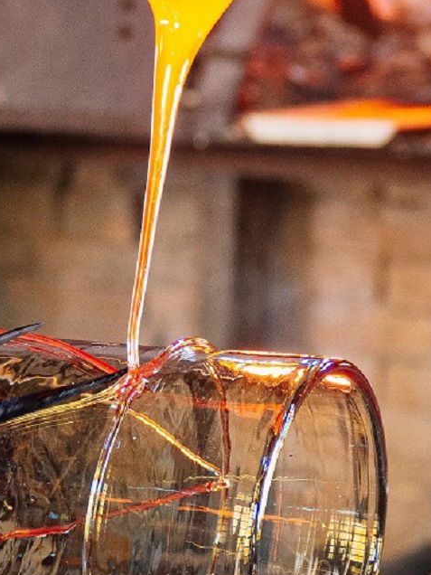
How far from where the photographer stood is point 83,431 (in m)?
1.17

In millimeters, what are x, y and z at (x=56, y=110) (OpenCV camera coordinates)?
(-596, -661, 5125)

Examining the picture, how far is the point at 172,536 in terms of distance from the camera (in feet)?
3.70

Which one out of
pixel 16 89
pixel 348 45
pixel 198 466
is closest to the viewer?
pixel 198 466

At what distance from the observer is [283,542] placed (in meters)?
1.27

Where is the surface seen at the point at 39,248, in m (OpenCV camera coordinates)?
(-0.96, -0.22, 7.42)

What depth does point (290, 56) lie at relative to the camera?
6560 millimetres

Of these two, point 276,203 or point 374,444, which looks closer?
point 374,444

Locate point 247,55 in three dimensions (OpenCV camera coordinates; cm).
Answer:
(12, -88, 528)

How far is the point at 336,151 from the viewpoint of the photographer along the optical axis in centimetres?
577

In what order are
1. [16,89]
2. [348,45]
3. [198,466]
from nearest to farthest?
1. [198,466]
2. [16,89]
3. [348,45]

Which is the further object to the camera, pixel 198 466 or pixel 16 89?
pixel 16 89

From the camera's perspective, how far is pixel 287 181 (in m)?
6.83

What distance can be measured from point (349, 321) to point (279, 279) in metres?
0.40

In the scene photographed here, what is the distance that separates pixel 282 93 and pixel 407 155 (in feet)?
2.07

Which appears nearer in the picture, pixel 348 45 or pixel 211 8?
pixel 211 8

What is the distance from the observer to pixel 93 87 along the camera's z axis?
5113 millimetres

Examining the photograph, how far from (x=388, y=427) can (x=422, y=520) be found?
501 mm

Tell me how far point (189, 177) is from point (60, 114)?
1.81 metres

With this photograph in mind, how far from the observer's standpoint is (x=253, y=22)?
5191mm

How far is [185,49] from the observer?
1336 millimetres

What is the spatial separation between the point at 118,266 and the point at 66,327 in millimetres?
439

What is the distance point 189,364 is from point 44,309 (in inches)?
249
